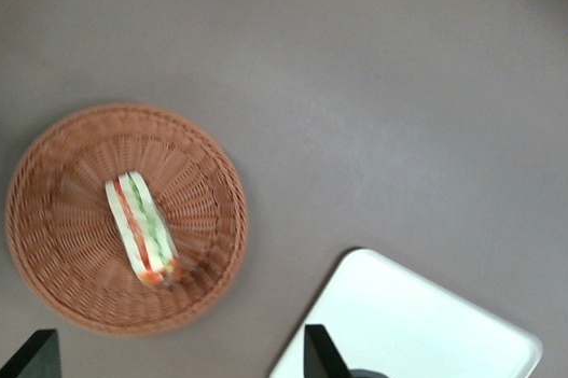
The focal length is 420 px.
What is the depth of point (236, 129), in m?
0.560
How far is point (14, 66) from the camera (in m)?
0.521
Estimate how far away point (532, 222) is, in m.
0.622
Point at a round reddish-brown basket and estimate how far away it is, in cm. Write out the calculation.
Position in the image: (63, 239)
Edge pixels: (5, 219), (248, 219)
Size in pixels = 248 − 5 = 243 px
Actual size ≈ 29.2 cm
Depth = focal length × actual size ÷ size in pixels = 420 × 29.2 ÷ 243 = 50.5 cm
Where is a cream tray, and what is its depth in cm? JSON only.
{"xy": [418, 341], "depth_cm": 63.8}
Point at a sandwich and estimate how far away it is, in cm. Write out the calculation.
Position in the image: (141, 228)
Edge pixels: (121, 237), (164, 222)
Size in pixels = √((164 − 121)² + (237 − 222)²) = 46 px
Actual size ≈ 5.1 cm
Depth = focal length × actual size ÷ size in pixels = 420 × 5.1 ÷ 46 = 46.6 cm
